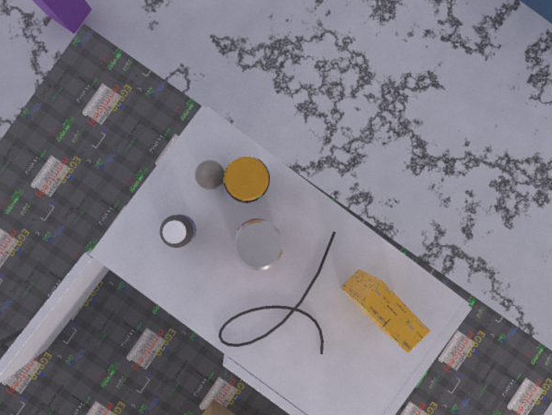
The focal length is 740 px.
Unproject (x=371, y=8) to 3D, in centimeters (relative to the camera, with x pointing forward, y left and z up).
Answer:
(230.7, -29.9, 61.8)

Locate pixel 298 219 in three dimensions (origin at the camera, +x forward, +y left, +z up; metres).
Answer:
(1.090, -0.033, -0.018)

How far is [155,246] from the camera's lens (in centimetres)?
108.1

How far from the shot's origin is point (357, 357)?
3.587 feet

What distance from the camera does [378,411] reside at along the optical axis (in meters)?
1.095

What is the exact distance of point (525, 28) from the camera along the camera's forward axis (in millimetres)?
2329

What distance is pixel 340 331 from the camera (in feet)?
3.584

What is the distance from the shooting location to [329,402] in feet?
3.581

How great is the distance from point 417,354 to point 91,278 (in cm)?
54.3

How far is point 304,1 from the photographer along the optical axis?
2298 millimetres

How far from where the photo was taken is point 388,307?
0.907 m

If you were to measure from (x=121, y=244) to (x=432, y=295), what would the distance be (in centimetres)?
46.2

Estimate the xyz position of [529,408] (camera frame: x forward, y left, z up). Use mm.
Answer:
(1435, -492, -391)

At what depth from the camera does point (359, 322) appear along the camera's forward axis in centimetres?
109.4
